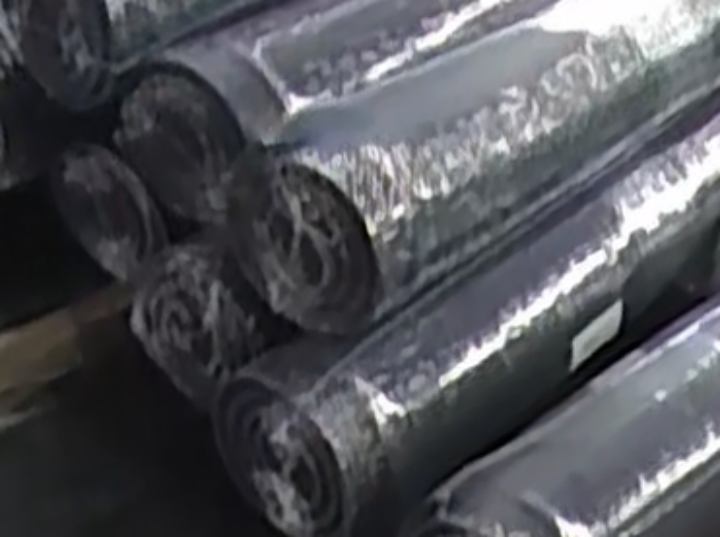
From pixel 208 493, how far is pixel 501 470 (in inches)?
7.69

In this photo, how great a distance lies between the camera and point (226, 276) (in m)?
0.76

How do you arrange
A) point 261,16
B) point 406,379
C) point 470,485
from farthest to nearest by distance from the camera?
1. point 261,16
2. point 406,379
3. point 470,485

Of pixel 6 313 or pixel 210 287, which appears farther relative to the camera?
pixel 6 313

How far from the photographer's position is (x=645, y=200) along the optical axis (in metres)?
0.85

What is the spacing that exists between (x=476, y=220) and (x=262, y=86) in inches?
5.14

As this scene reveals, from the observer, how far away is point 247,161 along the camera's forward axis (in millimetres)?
722

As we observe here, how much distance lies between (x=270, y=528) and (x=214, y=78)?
23.3 centimetres

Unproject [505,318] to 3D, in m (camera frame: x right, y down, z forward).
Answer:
(0.077, 0.027, 0.776)

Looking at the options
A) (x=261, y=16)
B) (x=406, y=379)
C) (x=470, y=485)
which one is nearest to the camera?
(x=470, y=485)

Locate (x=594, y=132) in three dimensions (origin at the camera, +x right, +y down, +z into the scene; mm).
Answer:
(125, -72, 781)

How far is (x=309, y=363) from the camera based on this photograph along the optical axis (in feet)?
2.36

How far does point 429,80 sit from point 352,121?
0.05 m

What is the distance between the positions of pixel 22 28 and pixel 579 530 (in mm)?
420

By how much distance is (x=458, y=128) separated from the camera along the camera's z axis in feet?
2.34

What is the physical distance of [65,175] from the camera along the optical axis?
33.27 inches

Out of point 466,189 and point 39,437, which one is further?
point 39,437

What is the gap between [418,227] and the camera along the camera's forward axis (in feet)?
2.31

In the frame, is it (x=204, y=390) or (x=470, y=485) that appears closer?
(x=470, y=485)

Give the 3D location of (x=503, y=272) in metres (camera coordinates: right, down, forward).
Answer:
(0.076, 0.002, 0.785)

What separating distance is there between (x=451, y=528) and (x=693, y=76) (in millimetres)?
327

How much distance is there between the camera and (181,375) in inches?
32.61

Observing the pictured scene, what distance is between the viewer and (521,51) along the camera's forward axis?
2.504 feet
